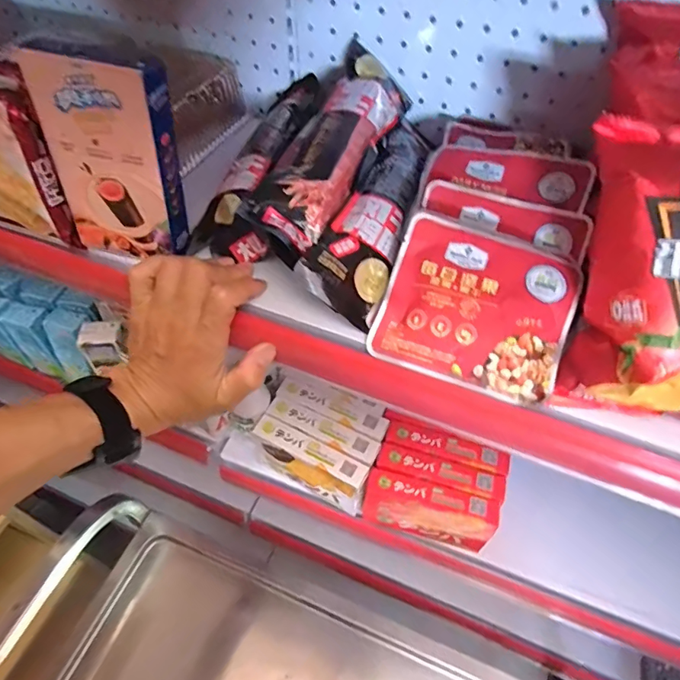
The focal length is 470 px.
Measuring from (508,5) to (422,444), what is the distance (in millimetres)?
444

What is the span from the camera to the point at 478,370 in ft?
1.103

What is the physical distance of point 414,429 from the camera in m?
0.576

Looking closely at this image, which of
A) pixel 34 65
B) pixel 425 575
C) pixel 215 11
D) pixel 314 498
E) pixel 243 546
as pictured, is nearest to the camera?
pixel 34 65

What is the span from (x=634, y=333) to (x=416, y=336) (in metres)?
0.136

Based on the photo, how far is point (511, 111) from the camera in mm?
471

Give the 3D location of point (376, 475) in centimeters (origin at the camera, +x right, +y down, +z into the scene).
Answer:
(4.3, 15.6, 54.6)

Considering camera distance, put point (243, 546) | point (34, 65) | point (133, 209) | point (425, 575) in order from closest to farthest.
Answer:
point (34, 65)
point (133, 209)
point (425, 575)
point (243, 546)

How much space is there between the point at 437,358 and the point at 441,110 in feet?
0.973

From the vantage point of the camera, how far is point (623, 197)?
28.7 cm

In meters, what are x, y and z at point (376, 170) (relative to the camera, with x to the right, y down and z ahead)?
(0.033, -0.152, 0.425)

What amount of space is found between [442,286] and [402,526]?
34.5 centimetres

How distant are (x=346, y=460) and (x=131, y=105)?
1.318ft

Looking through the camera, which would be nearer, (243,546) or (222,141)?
(222,141)

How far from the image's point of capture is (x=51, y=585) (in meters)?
0.586

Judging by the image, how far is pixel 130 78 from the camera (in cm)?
29.2

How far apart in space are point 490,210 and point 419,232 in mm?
71

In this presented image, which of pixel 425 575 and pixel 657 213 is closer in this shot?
pixel 657 213

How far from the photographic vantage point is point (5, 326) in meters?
0.633

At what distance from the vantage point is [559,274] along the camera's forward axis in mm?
344

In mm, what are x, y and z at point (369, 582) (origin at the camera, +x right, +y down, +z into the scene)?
(60, 494, 967)

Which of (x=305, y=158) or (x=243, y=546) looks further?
(x=243, y=546)

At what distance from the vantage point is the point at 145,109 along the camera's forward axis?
1.004 ft
